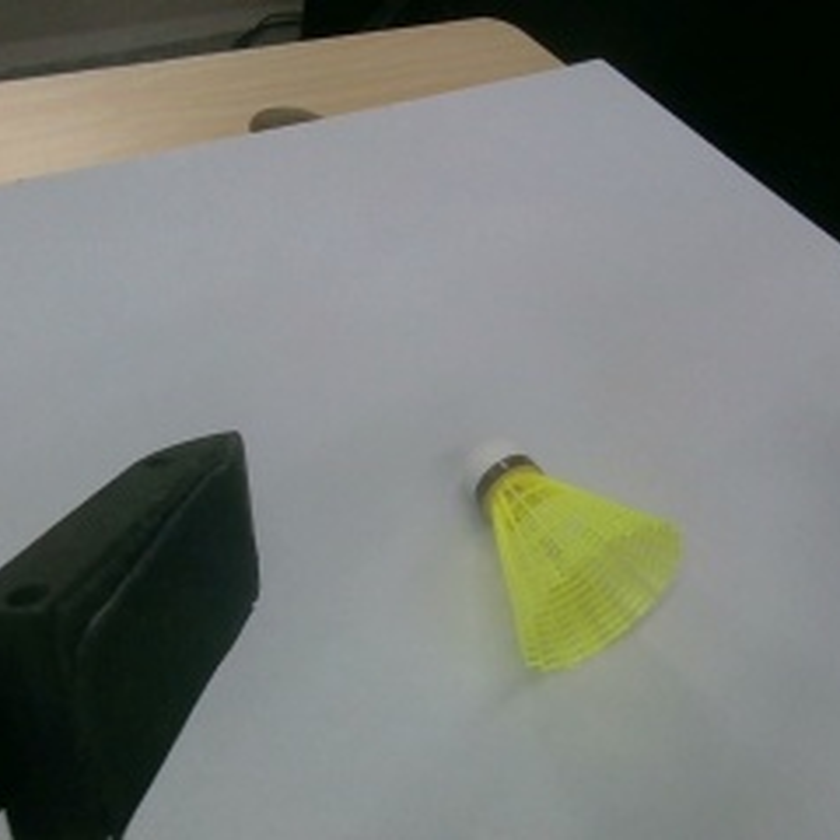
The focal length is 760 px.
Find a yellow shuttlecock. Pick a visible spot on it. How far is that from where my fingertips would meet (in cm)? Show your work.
Where the fingertips would meet: at (573, 470), depth ≈ 11.4 cm
Yellow shuttlecock: at (586, 551), depth ≈ 22.7 cm
Forward = object depth − fingertip depth = 22.7 − 11.4 = 11.3 cm
Right of the fingertips ≈ 1.3 cm
Down from the fingertips ≈ 3.1 cm
Total distance = √(forward² + right² + down²) = √(11.3² + 1.3² + 3.1²) = 11.8 cm
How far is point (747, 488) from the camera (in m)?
0.341
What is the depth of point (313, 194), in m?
0.375
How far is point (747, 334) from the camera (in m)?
0.409
